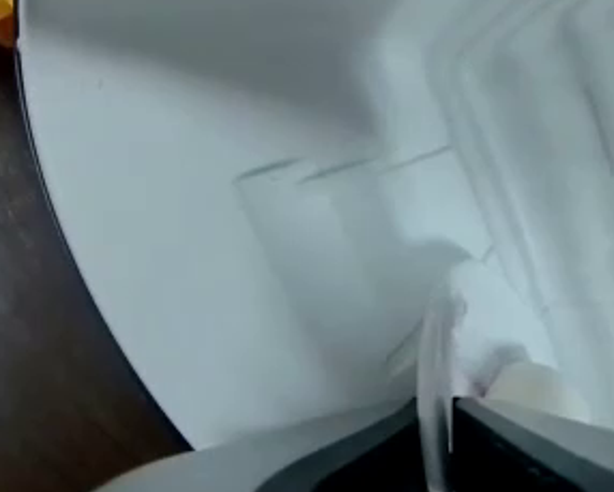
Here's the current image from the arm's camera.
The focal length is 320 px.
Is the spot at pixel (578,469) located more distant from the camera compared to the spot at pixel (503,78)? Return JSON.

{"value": false}

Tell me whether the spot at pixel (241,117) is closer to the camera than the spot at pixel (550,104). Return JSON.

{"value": true}

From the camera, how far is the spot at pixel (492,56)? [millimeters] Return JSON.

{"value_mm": 153}

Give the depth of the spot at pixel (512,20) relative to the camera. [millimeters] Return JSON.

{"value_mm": 131}

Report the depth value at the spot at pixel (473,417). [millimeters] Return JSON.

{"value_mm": 79}

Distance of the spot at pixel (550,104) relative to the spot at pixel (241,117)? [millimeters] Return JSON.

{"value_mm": 166}

